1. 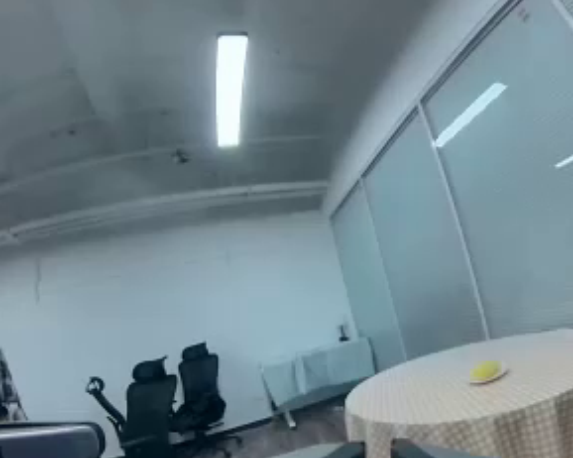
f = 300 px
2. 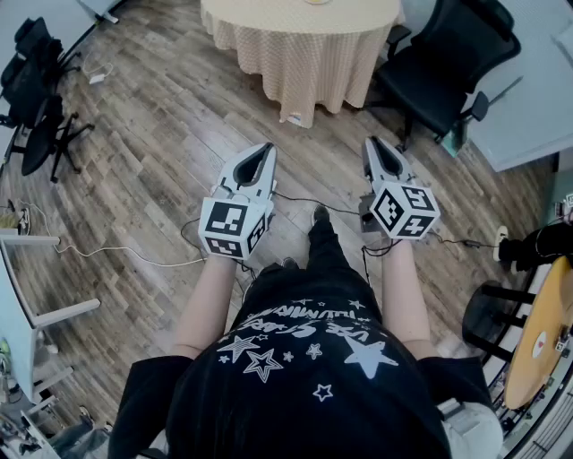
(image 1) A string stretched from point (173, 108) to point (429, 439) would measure 382 centimeters.
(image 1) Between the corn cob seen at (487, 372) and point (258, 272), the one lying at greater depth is point (258, 272).
